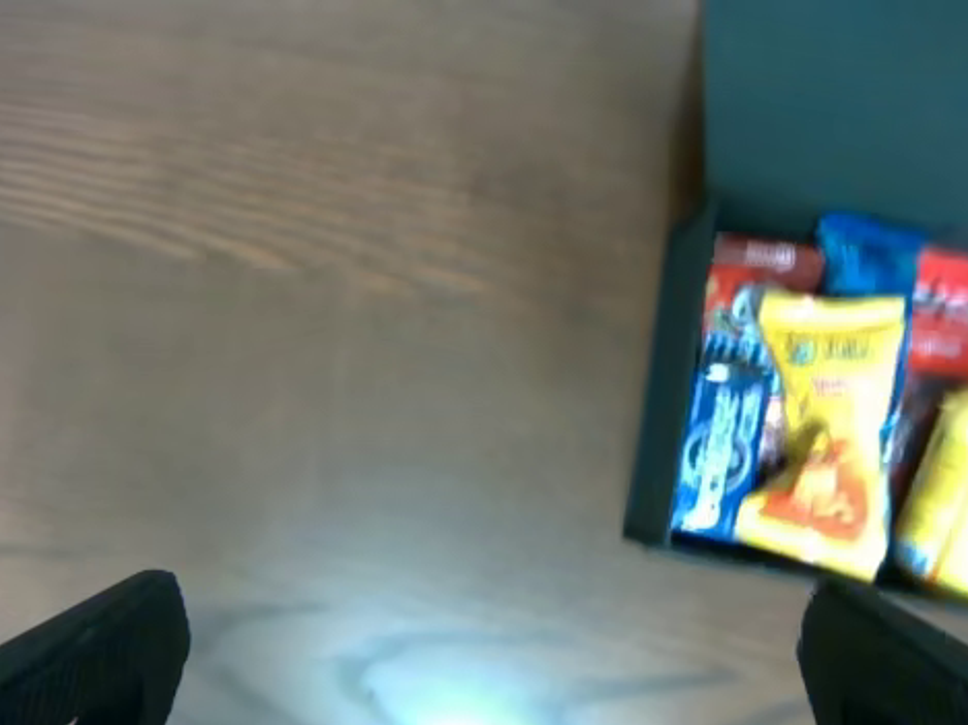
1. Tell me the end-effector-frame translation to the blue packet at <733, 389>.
right by 114 millimeters, down by 70 millimeters and forward by 205 millimeters
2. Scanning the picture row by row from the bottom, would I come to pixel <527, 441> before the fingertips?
no
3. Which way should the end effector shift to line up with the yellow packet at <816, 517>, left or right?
right
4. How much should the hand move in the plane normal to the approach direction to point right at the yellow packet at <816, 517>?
right by 145 millimeters and down by 114 millimeters
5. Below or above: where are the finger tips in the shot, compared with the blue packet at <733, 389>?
below
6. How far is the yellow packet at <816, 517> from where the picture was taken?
approximately 294 millimeters
